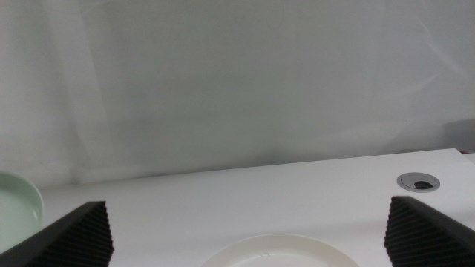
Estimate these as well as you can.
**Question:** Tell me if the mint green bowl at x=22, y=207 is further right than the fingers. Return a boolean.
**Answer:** false

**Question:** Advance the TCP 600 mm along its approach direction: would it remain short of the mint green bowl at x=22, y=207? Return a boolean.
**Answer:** false

